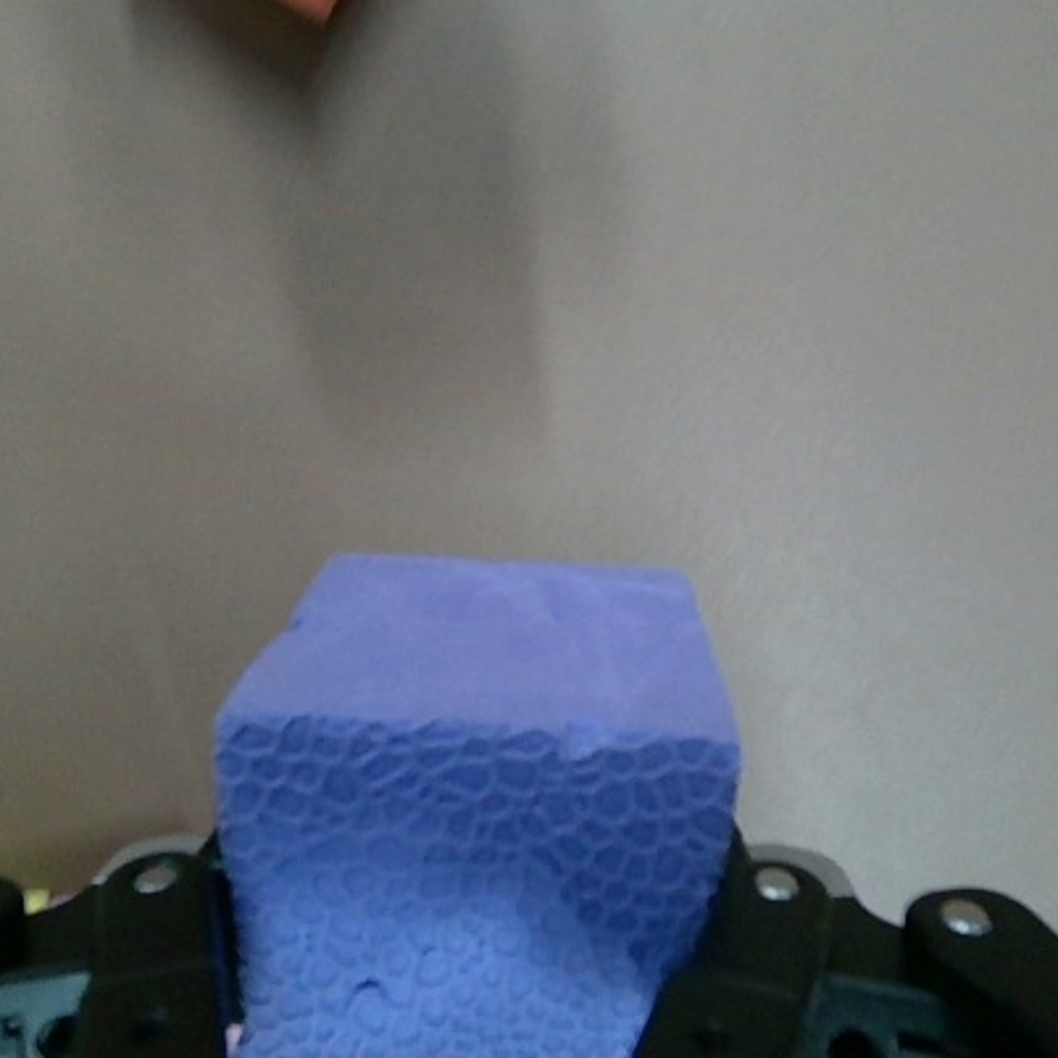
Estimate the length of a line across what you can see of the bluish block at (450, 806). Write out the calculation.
True size ≈ 5.9 cm
Edge pixels: (219, 806), (732, 806)
Apparent size = 732 - 219 = 513 px
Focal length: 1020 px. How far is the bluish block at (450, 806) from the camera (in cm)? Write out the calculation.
Distance = focal length × true size / apparent size = 1020 × 5.9 / 513 = 11.7 cm
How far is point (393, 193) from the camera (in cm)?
28.2
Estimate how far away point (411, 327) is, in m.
0.29
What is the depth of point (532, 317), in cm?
28.9
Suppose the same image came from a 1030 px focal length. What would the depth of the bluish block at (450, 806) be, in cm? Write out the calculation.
Distance = focal length × true size / apparent size = 1030 × 5.9 / 513 = 11.8 cm
